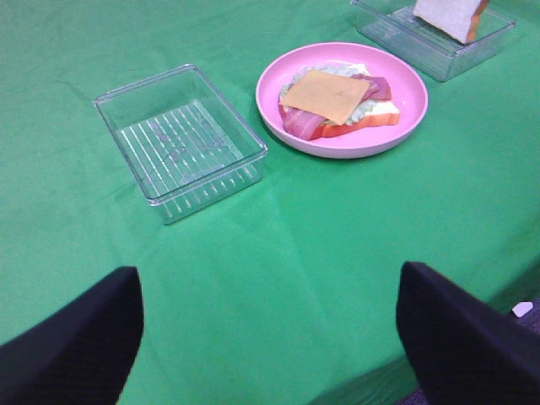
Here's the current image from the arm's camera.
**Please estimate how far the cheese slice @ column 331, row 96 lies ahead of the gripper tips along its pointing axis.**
Still 41.3 cm.

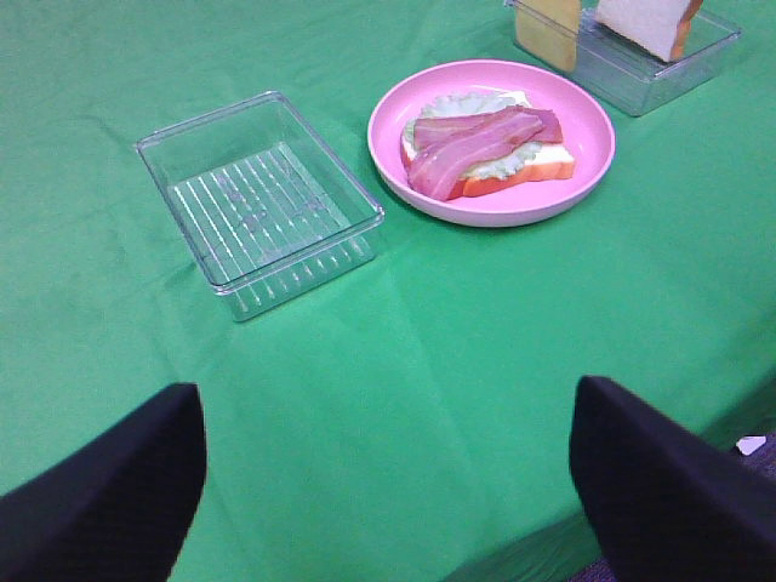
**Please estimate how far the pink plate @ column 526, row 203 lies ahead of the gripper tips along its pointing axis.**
Still 38.1 cm.

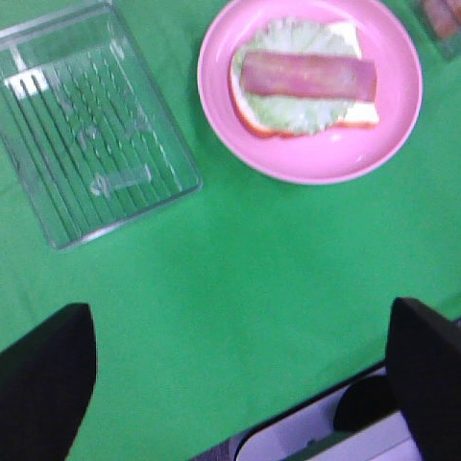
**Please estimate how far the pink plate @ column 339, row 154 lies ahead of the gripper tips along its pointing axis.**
Still 34.2 cm.

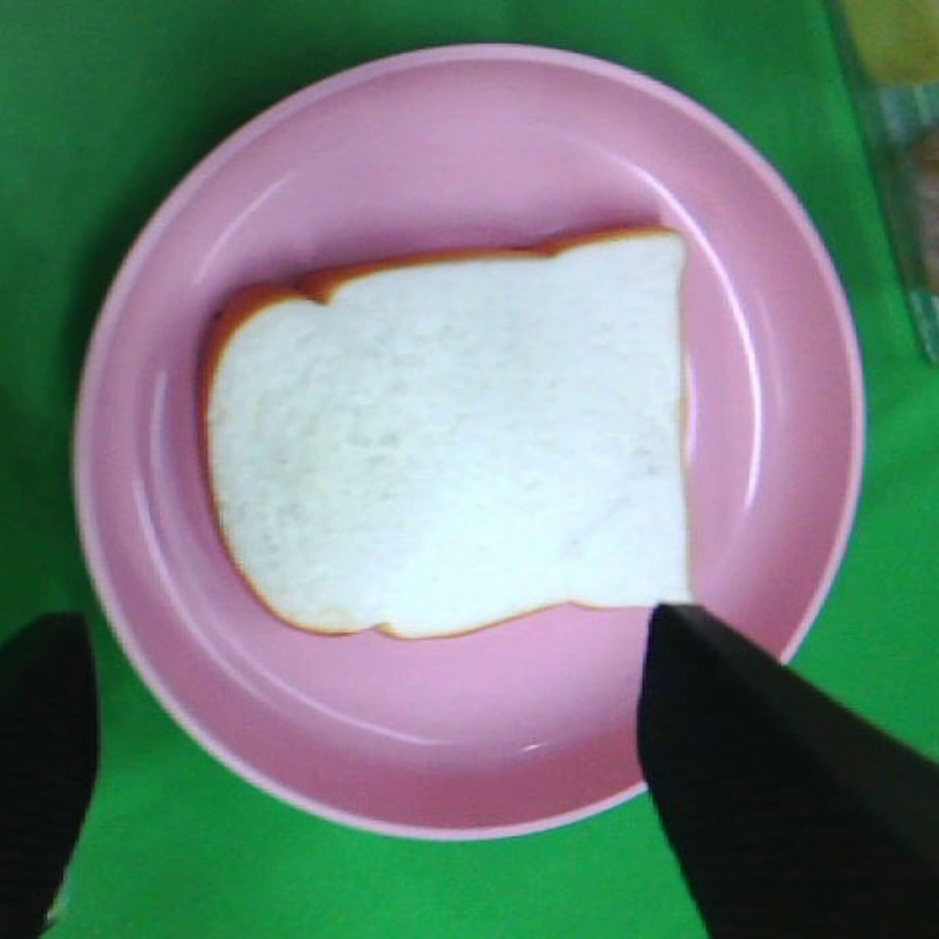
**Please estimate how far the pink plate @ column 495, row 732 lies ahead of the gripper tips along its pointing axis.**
Still 13.3 cm.

